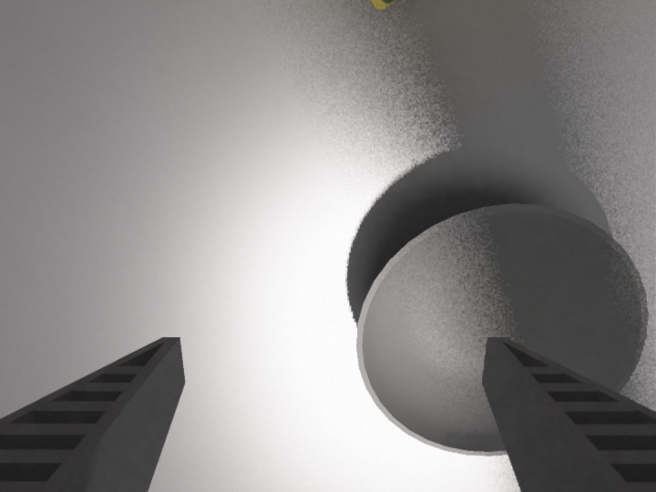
- Estimate the distance that separates pixel (x=0, y=207) and the bowl at pixel (x=495, y=292).
(A) 118 millimeters
(B) 568 millimeters
(C) 54 millimeters
(D) 259 millimeters
- D
- Estimate the distance that separates pixel (x=321, y=23) and pixel (x=83, y=318).
(A) 113 millimeters
(B) 199 millimeters
- B
- Estimate the distance that separates pixel (x=362, y=388) and pixel (x=453, y=95).
(A) 168 millimeters
(B) 249 millimeters
(C) 113 millimeters
- A
- Estimate the distance that separates pixel (x=63, y=208) and pixel (x=502, y=257).
(A) 447 millimeters
(B) 226 millimeters
- B
